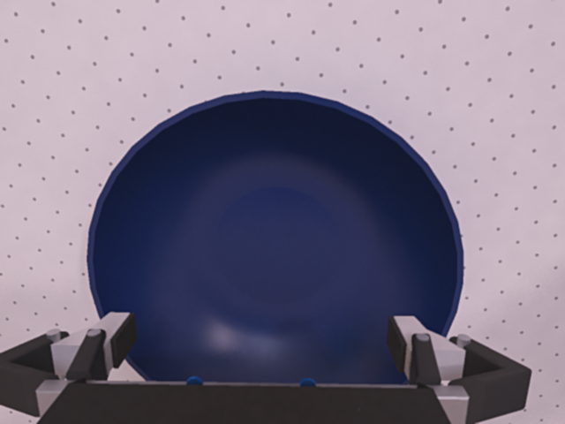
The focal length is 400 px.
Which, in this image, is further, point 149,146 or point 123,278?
point 123,278

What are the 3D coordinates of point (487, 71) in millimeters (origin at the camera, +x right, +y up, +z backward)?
(105, 71, -204)

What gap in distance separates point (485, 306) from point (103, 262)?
0.728 ft

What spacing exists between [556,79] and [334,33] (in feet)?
0.38

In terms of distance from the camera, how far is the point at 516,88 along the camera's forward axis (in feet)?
0.68

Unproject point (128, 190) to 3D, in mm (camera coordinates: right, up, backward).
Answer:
(-74, 10, -192)

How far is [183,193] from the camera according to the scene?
8.50 inches

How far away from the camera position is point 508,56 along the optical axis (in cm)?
20.1

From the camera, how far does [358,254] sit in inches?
9.17

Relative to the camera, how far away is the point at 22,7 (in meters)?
0.20

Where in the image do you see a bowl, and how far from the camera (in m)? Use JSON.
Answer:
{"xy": [273, 243], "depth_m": 0.234}

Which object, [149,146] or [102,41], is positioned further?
[102,41]

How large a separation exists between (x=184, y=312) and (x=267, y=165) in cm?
10.0

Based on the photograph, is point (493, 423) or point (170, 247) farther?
point (493, 423)

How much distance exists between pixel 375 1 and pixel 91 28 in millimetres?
144

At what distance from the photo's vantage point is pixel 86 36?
0.21 m

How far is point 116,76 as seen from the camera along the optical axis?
8.33 inches

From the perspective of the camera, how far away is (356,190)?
0.21m
